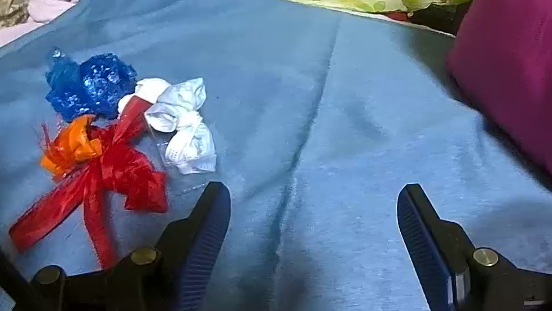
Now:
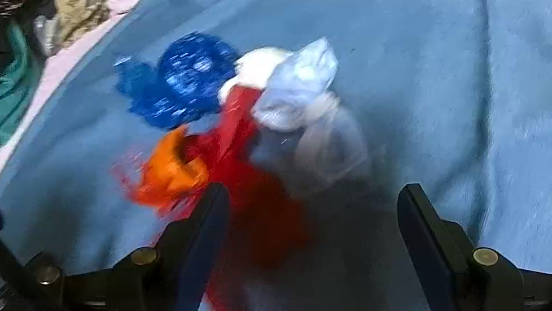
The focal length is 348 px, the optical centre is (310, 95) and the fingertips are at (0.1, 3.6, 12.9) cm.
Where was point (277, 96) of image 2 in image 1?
[164, 107]
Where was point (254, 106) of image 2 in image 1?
[145, 111]
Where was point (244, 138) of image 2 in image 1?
[133, 132]
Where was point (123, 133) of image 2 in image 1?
[32, 116]
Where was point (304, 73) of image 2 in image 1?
[185, 94]
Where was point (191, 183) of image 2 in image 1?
[91, 154]
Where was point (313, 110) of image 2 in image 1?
[184, 120]
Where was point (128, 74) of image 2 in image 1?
[58, 67]
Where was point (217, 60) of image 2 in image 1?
[122, 78]
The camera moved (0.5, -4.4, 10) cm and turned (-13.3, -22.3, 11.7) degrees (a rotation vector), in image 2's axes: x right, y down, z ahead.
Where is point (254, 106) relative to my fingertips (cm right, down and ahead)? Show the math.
Match in image 1: (145, 111)
Lens distortion: too large to triangulate
Depth by eye ≈ 21.0 cm
Right of the camera = (x - centre x) × depth / focal length = (254 - 310) × 21.0 / 348 = -3.4 cm
Down from the camera = (y - centre y) × depth / focal length = (106 - 95) × 21.0 / 348 = 0.7 cm
From the fingertips = (right, down, depth) - fingertips = (-3.4, 0.7, 21.0) - (0.1, 3.6, 12.9) = (-3.5, -2.9, 8.1) cm
Would the fingertips close on that exact spot? no
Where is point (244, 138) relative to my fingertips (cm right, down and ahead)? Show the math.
Match in image 1: (133, 132)
Lens distortion: too large to triangulate
Depth by eye ≈ 21.1 cm
Right of the camera = (x - centre x) × depth / focal length = (244 - 310) × 21.1 / 348 = -4.0 cm
Down from the camera = (y - centre y) × depth / focal length = (138 - 95) × 21.1 / 348 = 2.6 cm
From the fingertips = (right, down, depth) - fingertips = (-4.0, 2.6, 21.1) - (0.1, 3.6, 12.9) = (-4.1, -1.0, 8.2) cm
Would the fingertips close on that exact spot? no
